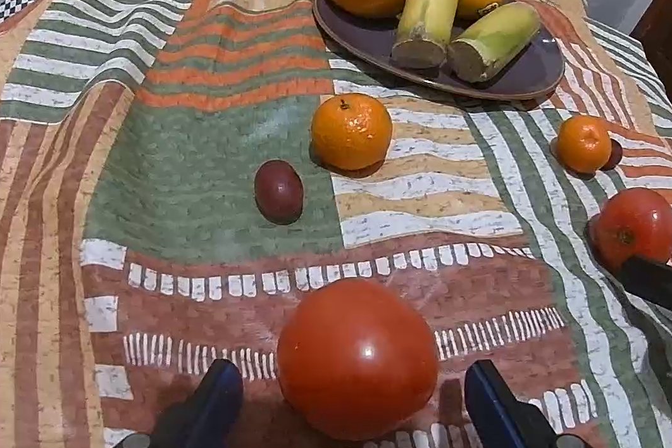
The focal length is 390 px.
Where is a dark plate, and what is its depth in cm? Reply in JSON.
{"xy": [533, 72], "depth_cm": 23.7}
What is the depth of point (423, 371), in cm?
10.4
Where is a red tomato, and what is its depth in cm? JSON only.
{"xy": [357, 355], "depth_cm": 9.8}
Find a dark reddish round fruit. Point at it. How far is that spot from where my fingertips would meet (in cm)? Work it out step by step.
Where the fingertips would meet: pixel (353, 366), depth ≈ 13.1 cm
Dark reddish round fruit: pixel (276, 181), depth ≈ 15.4 cm
Ahead = object depth - fingertip depth = 15.4 - 13.1 = 2.3 cm
Right of the fingertips ≈ -3.1 cm
Down from the fingertips ≈ -6.9 cm
Total distance = sqrt(ahead^2 + right^2 + down^2) = sqrt(2.3^2 + (-3.1)^2 + (-6.9)^2) = 7.9 cm
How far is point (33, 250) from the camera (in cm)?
12.8
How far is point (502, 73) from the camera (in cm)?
23.7
